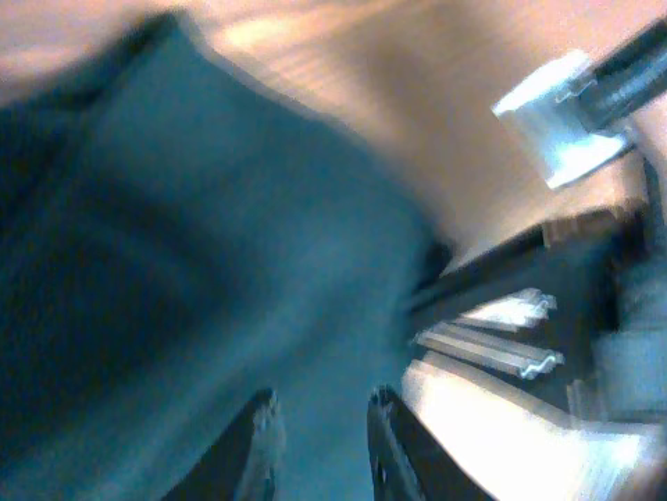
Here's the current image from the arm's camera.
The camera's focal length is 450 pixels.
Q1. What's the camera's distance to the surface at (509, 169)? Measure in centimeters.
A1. 30.7 cm

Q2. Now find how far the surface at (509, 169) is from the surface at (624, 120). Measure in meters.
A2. 0.158 m

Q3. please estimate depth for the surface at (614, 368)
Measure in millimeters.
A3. 153 mm

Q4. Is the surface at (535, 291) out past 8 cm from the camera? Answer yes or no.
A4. Yes

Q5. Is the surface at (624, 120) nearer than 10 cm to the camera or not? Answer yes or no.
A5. No

